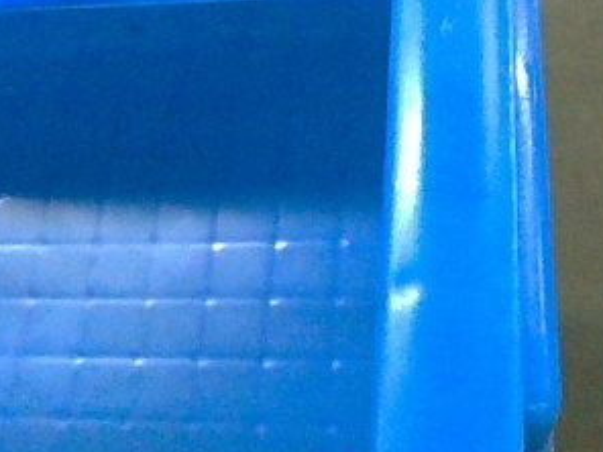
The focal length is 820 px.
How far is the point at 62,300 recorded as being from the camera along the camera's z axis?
28.0 centimetres

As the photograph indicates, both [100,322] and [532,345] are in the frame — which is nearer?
[532,345]

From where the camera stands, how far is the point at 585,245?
0.473 meters

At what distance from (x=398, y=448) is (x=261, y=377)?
0.589ft

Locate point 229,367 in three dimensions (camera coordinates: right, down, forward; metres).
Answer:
(-0.023, 0.045, 0.258)

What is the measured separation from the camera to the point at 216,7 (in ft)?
0.972

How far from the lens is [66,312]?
10.93 inches

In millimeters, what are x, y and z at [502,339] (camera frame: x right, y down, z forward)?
(21, 12, 84)

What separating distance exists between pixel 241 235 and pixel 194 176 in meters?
0.029

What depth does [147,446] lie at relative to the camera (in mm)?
248

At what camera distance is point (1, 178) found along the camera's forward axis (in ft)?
1.000

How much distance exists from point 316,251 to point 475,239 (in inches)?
7.14

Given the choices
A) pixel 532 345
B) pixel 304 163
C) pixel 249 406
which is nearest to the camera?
pixel 532 345

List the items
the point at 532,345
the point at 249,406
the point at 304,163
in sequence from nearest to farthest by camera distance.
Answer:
the point at 532,345 → the point at 249,406 → the point at 304,163

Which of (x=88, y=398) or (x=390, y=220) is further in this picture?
(x=88, y=398)

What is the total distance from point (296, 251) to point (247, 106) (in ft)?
0.185

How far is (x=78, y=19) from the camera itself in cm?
31.1

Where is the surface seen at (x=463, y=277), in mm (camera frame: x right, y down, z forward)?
(17, 6, 87)

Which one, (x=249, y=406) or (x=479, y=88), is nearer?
(x=479, y=88)

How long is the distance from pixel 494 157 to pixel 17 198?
0.242 m

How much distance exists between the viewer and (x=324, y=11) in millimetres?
287

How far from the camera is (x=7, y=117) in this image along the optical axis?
1.025ft

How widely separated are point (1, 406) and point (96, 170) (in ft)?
0.294
